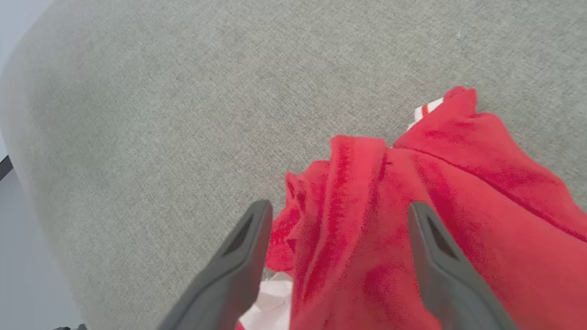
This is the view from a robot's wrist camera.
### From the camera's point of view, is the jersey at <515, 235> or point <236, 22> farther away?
Point <236, 22>.

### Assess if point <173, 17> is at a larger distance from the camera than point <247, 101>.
Yes.

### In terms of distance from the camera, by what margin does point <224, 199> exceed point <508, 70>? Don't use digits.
Five centimetres.

